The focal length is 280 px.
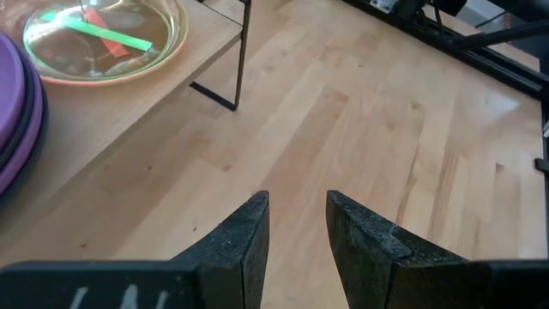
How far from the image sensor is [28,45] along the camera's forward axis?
0.23 metres

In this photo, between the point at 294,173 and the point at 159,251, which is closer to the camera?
the point at 159,251

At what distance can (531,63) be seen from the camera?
67.1 cm

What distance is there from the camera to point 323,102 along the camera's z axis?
0.48 m

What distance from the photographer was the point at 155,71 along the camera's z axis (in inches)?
9.90

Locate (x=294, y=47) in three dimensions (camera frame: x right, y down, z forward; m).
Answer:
(0.035, -0.212, 0.536)

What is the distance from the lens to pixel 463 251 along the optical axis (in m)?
0.39

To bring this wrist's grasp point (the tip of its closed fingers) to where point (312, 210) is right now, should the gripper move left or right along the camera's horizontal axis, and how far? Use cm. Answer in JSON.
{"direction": "right", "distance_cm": 3.8}

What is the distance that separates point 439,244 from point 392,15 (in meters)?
0.51

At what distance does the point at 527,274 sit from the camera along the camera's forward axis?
1.37 inches

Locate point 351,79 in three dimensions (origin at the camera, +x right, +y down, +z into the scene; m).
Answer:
(0.141, -0.147, 0.525)

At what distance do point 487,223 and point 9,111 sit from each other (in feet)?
1.83

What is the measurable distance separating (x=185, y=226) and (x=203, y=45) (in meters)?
0.21

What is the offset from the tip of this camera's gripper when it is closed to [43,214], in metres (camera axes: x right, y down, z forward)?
(-0.167, 0.019, 0.075)

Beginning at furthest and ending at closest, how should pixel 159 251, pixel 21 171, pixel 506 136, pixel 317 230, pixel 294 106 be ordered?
pixel 506 136 > pixel 294 106 > pixel 317 230 > pixel 159 251 > pixel 21 171

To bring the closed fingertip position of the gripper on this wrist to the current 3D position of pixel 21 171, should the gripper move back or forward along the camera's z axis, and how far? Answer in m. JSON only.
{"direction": "forward", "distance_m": 0.048}

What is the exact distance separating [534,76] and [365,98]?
445 millimetres

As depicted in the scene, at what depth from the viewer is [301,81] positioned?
494mm

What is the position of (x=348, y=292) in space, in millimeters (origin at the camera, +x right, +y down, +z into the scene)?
(23, 43, 87)

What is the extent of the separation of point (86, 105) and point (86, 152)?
0.04 m

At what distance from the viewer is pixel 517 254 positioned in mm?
406

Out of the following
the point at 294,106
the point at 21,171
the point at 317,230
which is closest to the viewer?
the point at 21,171

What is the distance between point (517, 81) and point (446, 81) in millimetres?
182

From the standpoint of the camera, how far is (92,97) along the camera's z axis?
8.86 inches

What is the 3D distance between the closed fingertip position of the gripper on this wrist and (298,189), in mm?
279

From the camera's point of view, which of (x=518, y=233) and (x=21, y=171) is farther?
(x=518, y=233)

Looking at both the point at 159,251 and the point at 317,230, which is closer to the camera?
the point at 159,251
